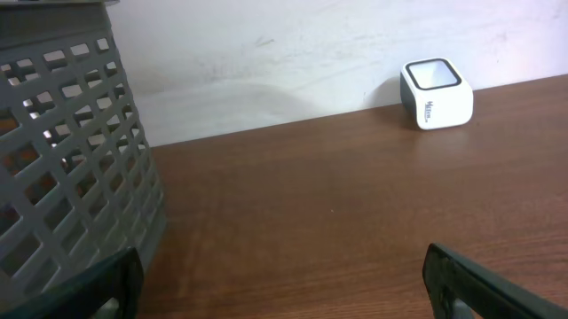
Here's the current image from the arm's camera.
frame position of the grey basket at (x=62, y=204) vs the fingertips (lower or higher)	higher
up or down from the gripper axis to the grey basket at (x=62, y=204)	down
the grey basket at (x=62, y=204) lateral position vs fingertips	16.9 cm left
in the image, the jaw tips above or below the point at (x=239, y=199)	below
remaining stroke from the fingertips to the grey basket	10.9 cm
